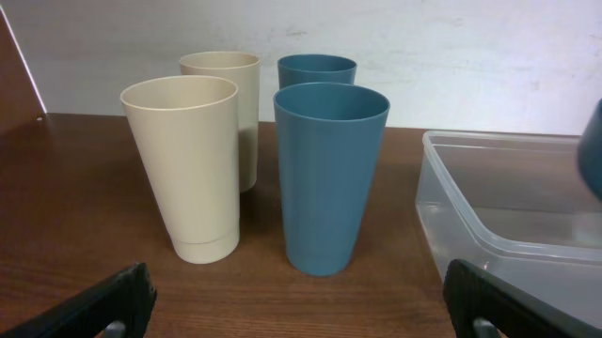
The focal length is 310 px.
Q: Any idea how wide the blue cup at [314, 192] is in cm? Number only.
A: 7.5
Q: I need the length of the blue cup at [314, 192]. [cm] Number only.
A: 18.1
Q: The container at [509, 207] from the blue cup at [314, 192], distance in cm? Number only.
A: 30.1
